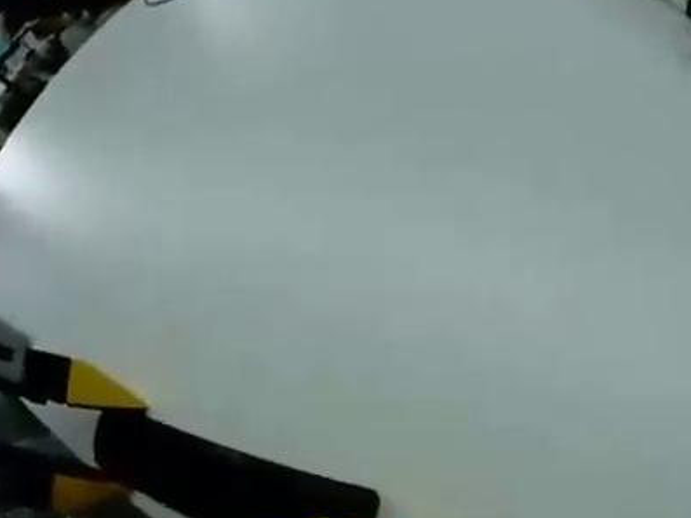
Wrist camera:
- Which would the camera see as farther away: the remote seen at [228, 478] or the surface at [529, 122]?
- The surface at [529, 122].
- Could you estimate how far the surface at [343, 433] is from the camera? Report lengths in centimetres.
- 13.1 cm.
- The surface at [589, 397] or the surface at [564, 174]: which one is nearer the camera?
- The surface at [589, 397].
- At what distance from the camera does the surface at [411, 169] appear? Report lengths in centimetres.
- 17.8 cm.
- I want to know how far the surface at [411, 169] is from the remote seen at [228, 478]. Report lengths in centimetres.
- 16.3 cm.
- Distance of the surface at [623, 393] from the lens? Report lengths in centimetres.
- 11.1 cm.
